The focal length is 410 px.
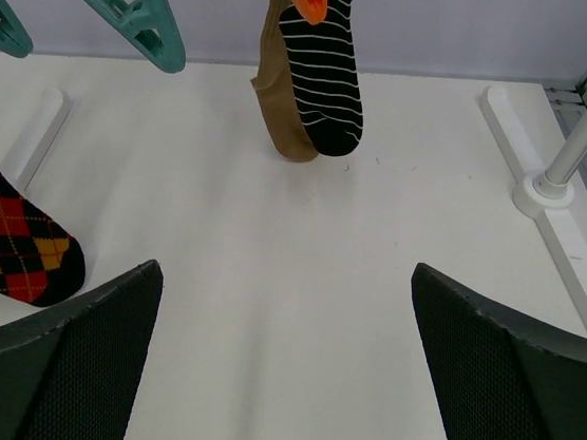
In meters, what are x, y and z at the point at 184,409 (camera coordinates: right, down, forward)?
(-0.092, 0.160, 0.345)

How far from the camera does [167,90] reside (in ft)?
1.938

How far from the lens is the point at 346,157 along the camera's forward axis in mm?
518

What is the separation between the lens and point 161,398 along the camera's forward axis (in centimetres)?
35.0

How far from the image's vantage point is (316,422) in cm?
34.1

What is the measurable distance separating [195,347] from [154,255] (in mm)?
112

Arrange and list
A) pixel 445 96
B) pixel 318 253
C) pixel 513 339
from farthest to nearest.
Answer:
1. pixel 445 96
2. pixel 318 253
3. pixel 513 339

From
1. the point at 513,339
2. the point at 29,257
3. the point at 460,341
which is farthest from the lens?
the point at 29,257

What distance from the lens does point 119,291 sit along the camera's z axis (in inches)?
4.50

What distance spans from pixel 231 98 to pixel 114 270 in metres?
0.291

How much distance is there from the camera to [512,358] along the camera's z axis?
8.3 centimetres

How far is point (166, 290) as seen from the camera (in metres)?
0.409

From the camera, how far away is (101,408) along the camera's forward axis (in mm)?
104

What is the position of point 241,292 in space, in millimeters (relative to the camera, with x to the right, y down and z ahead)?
(-52, 72, 409)

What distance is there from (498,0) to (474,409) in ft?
2.024

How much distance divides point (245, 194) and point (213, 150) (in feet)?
0.277

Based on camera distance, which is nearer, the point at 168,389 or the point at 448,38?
the point at 168,389

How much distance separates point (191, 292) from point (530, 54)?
0.590m

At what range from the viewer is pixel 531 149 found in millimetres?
503

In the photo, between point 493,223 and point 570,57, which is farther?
point 570,57

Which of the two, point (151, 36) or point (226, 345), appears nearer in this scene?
point (151, 36)

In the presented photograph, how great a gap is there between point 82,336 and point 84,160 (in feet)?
1.565

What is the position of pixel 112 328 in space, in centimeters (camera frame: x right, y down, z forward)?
(-4.8, 2.9, 10.9)
